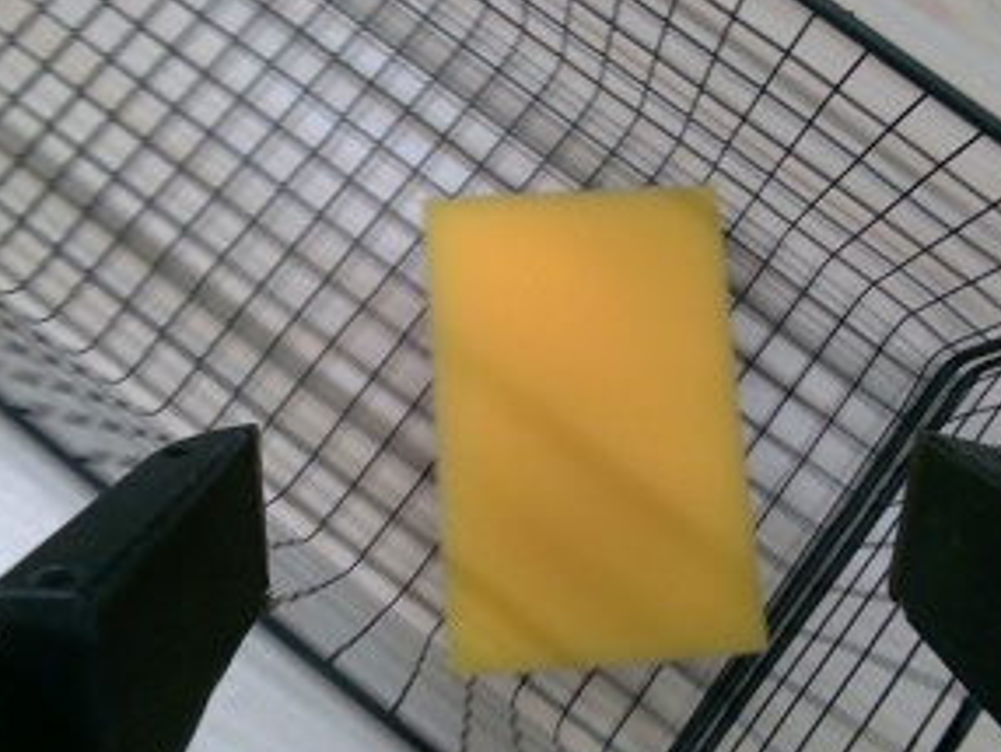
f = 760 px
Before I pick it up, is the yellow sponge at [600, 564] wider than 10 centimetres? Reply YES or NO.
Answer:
NO
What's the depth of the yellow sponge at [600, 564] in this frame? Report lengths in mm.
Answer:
Looks like 161 millimetres.
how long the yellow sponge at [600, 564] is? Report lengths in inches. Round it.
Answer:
Around 4 inches, longest side.
